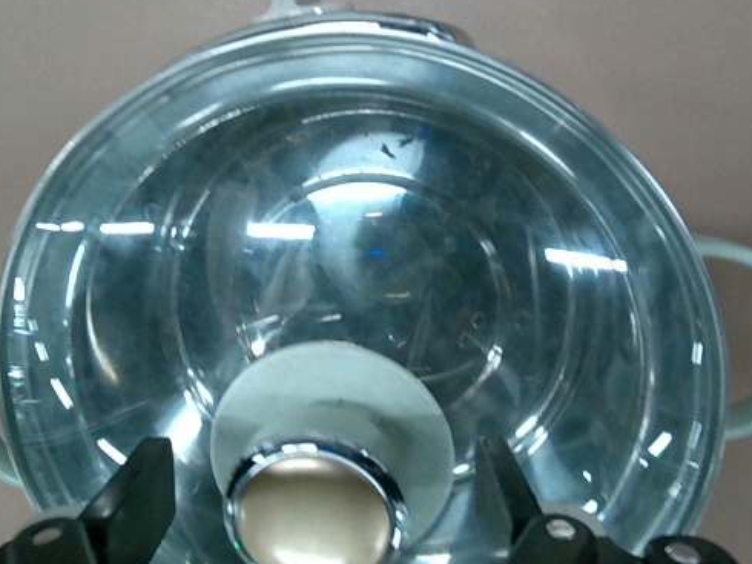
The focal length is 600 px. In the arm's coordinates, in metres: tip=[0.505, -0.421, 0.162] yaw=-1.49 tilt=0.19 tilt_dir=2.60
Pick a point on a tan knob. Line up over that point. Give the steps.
Tan knob: pixel (313, 521)
Where the gripper would land: (325, 456)
Offset right in the picture ≈ 0.002 m
Offset up in the picture ≈ -0.003 m
Picture right, in the arm's axes = (cos(yaw), sin(yaw)) = (cos(-1.49), sin(-1.49)) = (0.081, -0.997)
Picture up, in the arm's axes = (-sin(yaw), cos(yaw)) = (0.997, 0.081)
Move = offset right × picture right + offset up × picture up = 0.002 × (0.081, -0.997) + (-0.003) × (0.997, 0.081) = (-0.003, -0.002) m
New position = tip + move = (0.505, -0.421) + (-0.003, -0.002) = (0.502, -0.423) m
Distance to move = √((-0.003)² + (-0.002)²) = 0.004 m
Lined up to begin with (within 0.02 m)? 0.004 < 0.02, so yes
